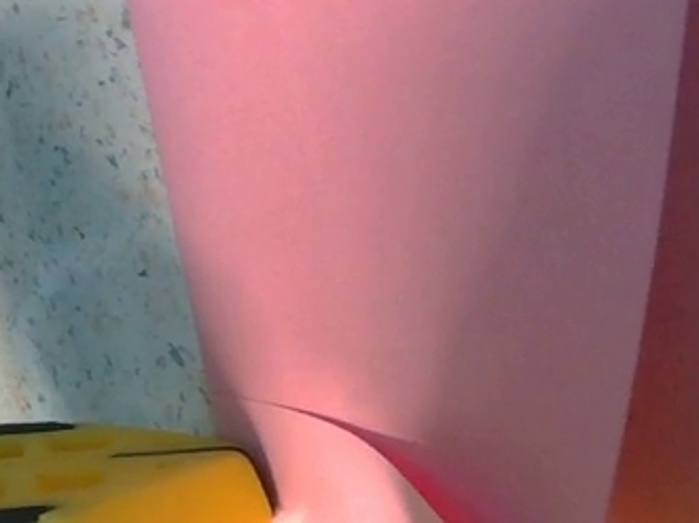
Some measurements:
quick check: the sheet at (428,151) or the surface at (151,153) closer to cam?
The sheet at (428,151).

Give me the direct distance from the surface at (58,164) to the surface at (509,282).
10.6cm.

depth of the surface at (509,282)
9.1cm.

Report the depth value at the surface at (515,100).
8.5cm.

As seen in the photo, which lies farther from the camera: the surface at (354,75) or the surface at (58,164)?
The surface at (58,164).

